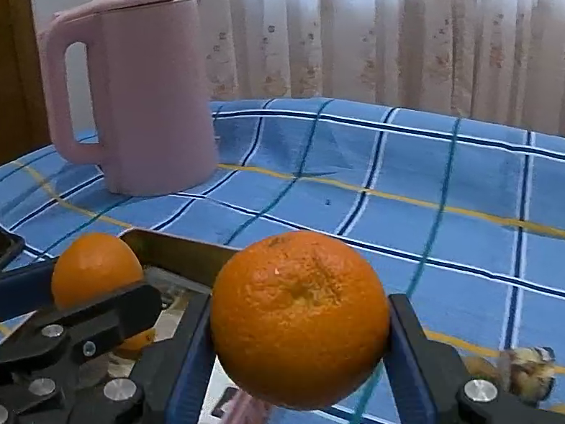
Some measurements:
(1) Along the viewing direction, how far away is the orange at column 300, row 313? I need it in millimetres. Number only.
Solution: 94
(2) Tell me if the orange at column 300, row 313 would slide into a 20 mm opening without touching the sides. True or false?
Solution: false
(3) Need depth of the blue plaid cloth from the camera. I need it in millimetres. Number only.
Solution: 360
